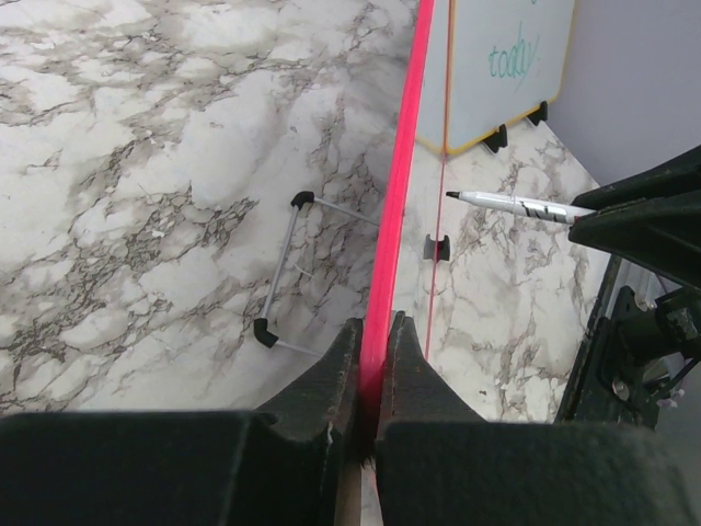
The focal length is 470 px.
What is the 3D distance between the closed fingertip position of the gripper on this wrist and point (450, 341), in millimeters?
341

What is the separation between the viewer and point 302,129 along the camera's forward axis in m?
0.495

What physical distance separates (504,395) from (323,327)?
0.695ft

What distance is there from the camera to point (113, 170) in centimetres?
37.9

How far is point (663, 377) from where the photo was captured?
61.0 cm

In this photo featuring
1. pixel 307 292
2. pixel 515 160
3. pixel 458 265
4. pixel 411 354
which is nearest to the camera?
pixel 411 354

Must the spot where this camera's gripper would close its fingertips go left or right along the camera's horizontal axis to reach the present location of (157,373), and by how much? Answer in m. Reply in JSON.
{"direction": "left", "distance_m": 0.138}

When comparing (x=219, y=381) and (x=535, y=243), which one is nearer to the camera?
(x=219, y=381)

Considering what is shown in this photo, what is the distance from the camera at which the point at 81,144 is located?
377mm

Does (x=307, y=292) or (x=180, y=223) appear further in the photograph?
(x=307, y=292)

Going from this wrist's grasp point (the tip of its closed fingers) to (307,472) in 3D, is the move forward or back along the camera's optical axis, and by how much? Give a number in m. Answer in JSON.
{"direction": "back", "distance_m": 0.096}

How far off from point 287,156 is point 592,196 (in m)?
0.304

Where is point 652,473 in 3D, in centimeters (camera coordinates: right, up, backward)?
(2.2, -1.5, -3.2)

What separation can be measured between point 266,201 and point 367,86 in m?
0.234

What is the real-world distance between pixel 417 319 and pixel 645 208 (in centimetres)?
27.1

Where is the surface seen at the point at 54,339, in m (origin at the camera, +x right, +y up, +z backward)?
(-0.184, -0.048, -0.315)

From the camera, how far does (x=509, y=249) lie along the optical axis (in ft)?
1.916

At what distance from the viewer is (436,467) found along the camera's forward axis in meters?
0.033

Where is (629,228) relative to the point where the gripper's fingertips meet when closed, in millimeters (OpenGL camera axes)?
(133, 38, -78)

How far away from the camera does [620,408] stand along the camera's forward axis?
545 mm

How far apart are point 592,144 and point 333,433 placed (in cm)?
87.8

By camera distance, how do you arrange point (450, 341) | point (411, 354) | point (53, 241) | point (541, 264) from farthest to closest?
1. point (541, 264)
2. point (450, 341)
3. point (53, 241)
4. point (411, 354)

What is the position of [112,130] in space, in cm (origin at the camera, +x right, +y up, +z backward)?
(-18.6, 10.4, -39.3)

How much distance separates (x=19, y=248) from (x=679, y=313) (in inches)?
25.20

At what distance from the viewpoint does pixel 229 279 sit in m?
0.386

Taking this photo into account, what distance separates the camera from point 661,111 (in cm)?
70.6

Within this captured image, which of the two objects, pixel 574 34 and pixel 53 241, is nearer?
pixel 53 241
